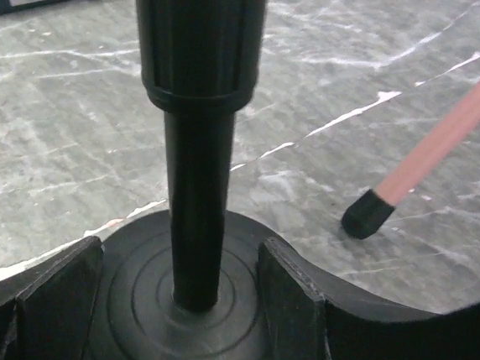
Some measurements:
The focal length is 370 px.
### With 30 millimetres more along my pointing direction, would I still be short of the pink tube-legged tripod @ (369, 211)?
yes

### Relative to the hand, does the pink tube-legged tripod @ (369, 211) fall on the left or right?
right

